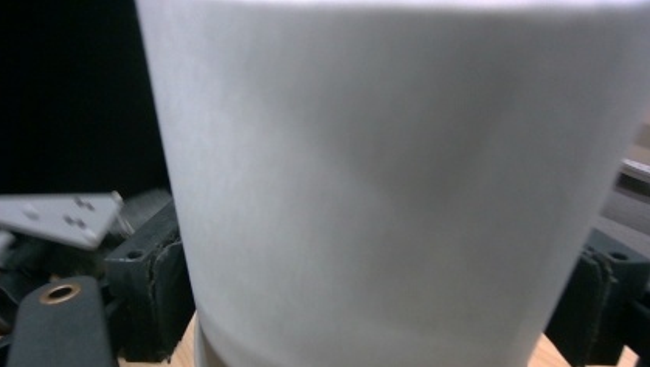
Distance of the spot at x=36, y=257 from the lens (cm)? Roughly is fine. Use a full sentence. Seen from the camera, the spot at x=36, y=257 lies at a depth of 21 cm.
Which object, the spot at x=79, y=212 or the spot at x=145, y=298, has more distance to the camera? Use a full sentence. Of the pair the spot at x=79, y=212 and the spot at x=145, y=298, the one farther out is the spot at x=79, y=212.
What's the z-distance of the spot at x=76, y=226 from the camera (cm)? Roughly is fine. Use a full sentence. The spot at x=76, y=226 sits 22 cm from the camera.
